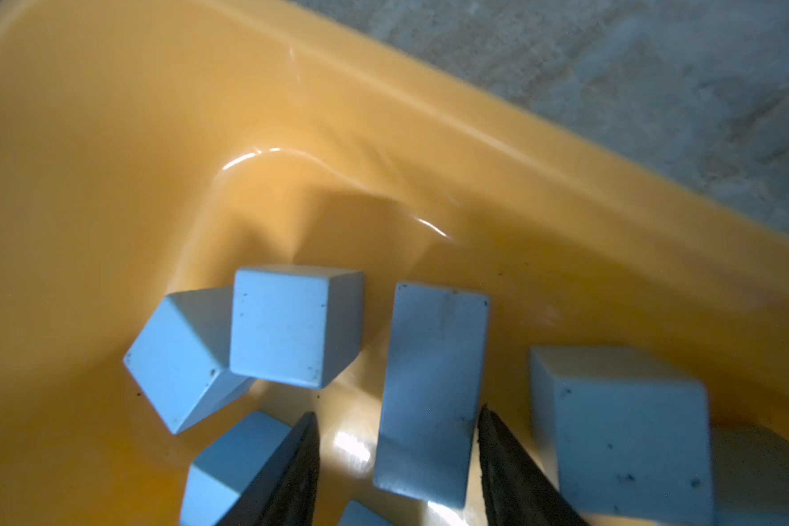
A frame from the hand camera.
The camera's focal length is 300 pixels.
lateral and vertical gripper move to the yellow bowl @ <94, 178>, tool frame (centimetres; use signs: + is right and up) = [-10, 7]
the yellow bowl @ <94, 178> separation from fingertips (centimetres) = 12
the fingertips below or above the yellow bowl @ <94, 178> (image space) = below
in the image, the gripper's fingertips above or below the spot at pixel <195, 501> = above
